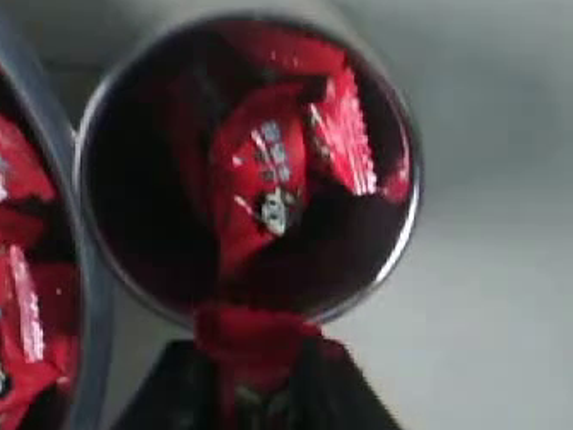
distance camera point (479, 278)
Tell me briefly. Roughly 0.253 metres from the viewpoint.
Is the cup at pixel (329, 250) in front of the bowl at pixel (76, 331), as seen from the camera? yep
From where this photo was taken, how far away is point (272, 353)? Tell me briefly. 0.105 metres, roughly.
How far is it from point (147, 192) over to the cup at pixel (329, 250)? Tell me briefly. About 0.043 metres.
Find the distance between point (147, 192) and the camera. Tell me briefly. Around 0.192 metres.
